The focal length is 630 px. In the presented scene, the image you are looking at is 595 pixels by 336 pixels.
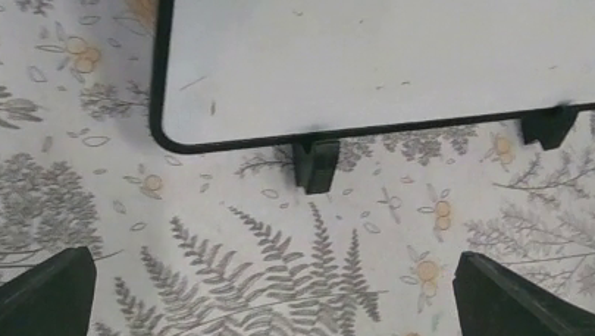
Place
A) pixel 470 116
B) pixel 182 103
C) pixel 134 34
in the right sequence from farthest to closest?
pixel 470 116 → pixel 134 34 → pixel 182 103

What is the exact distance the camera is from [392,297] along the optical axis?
0.334 meters

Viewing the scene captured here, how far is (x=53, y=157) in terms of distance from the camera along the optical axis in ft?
0.903

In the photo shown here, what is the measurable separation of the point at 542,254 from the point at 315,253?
0.498ft

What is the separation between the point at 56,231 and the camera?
271 millimetres

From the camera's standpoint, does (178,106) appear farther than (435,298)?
No

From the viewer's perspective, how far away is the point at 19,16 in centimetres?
27.9

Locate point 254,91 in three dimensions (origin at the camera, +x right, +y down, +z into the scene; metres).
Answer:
(-0.018, -0.032, 0.265)

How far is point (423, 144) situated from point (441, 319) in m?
0.097

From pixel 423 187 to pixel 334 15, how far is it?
13.6 cm

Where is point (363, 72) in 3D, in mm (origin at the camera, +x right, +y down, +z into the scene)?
(29, -42, 282)

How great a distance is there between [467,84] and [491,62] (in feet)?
0.050

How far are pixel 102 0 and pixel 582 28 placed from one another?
234 millimetres

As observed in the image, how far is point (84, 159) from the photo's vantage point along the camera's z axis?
0.281 meters

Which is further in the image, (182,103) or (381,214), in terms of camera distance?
(381,214)

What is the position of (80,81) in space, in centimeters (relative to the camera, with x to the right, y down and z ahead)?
(-9.9, -3.9, 28.5)

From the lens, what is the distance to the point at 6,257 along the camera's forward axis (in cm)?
26.1

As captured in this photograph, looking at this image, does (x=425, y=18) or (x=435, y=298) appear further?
(x=435, y=298)

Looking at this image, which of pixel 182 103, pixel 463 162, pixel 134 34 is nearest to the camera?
pixel 182 103

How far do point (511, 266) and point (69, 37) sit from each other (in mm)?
270

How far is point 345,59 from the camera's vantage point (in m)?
0.271

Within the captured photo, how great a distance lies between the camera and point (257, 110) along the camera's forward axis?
27.5 centimetres

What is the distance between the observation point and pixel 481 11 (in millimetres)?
279
